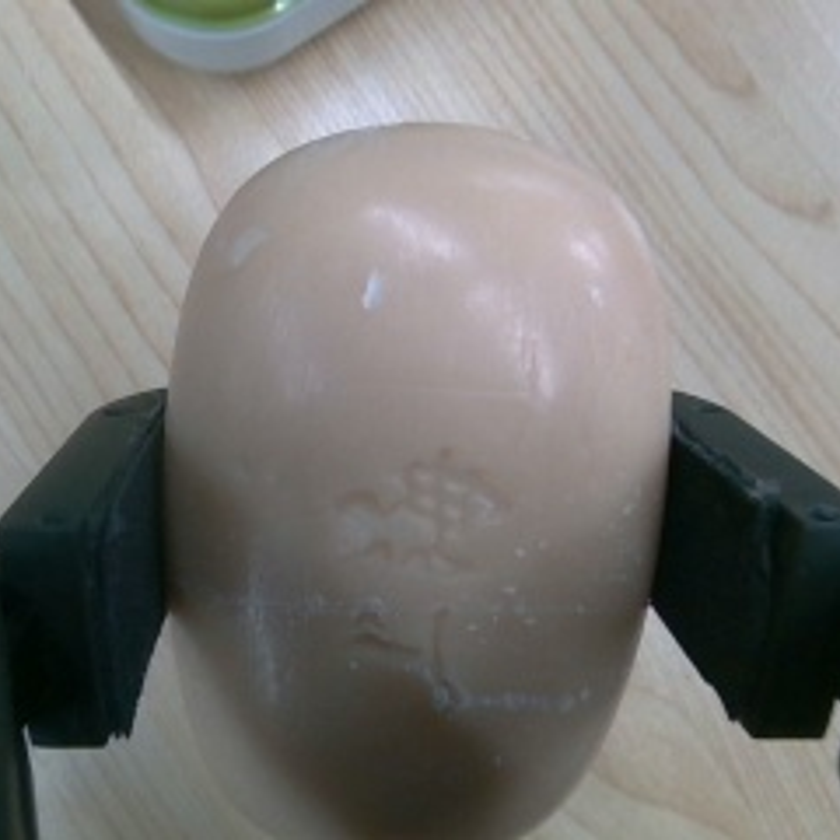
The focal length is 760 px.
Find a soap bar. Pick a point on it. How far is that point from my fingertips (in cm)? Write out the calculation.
Where the fingertips would meet: pixel (419, 463), depth ≈ 11.2 cm
Soap bar: pixel (418, 414), depth ≈ 7.4 cm
Ahead = object depth - fingertip depth = 7.4 - 11.2 = -3.8 cm
Right of the fingertips ≈ -0.3 cm
Down from the fingertips ≈ -0.7 cm
Total distance = √(ahead² + right² + down²) = √((-3.8)² + (-0.3)² + (-0.7)²) = 3.9 cm
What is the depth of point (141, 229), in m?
0.162
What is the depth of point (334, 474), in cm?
7.6
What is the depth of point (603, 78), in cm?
16.8
